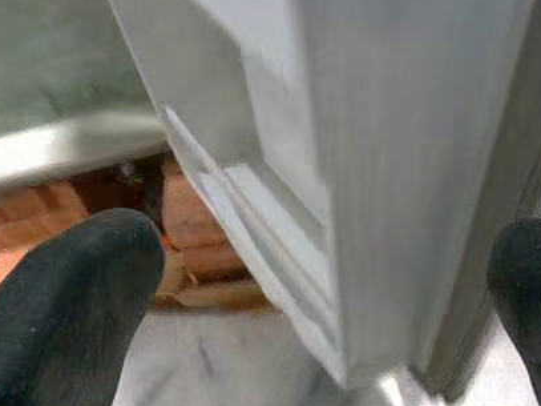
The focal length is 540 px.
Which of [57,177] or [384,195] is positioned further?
[57,177]

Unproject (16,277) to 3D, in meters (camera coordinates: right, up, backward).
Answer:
(-0.033, -0.010, -0.070)

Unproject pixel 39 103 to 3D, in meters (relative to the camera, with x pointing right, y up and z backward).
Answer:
(-0.346, 0.149, -0.817)

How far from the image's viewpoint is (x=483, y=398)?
74.6cm

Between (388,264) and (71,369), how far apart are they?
9.00 inches

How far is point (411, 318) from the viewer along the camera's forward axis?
0.34 metres

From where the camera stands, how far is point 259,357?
2.725 feet

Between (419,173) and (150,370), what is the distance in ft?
2.35

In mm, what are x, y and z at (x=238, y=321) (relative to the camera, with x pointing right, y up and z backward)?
(-51, -190, -870)

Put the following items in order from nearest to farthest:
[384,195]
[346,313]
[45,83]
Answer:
[384,195] → [346,313] → [45,83]

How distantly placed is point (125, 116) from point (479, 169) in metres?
0.68

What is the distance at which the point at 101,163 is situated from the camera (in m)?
0.81

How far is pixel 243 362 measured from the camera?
830 millimetres

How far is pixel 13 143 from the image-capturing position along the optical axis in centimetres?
83.1

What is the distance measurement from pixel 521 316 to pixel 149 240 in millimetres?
65

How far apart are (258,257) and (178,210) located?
0.991ft

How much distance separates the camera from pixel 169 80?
511mm

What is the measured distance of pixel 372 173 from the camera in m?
0.22

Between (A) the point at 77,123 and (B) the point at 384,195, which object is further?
(A) the point at 77,123

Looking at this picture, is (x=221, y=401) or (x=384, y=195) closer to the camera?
(x=384, y=195)

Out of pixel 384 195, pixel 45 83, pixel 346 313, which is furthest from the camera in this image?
pixel 45 83

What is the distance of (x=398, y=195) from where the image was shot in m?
0.24
